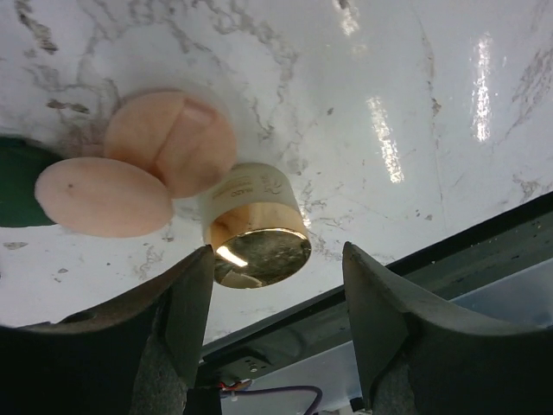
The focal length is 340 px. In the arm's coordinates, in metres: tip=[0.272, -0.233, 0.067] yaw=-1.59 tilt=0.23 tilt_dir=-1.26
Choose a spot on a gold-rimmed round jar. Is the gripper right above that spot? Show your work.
Gold-rimmed round jar: pixel (254, 229)
Going straight down, the gripper lands at: (270, 222)
Offset right in the image: about -0.008 m
Offset up in the image: about 0.002 m
Image right, in the arm's axes = (cos(yaw), sin(yaw)) = (cos(-1.59), sin(-1.59)) = (-0.019, -1.000)
Image up, in the arm's axes = (-sin(yaw), cos(yaw)) = (1.000, -0.019)
Move = offset right * image right + offset up * image up = -0.008 * (-0.019, -1.000) + 0.002 * (1.000, -0.019) = (0.002, 0.008) m
Goal = tip + move = (0.272, -0.233) + (0.002, 0.008) = (0.274, -0.225) m
Length of the move = sqrt(0.002^2 + 0.008^2) = 0.008 m
Lined up (within 0.02 m)? 0.008 < 0.02, so yes
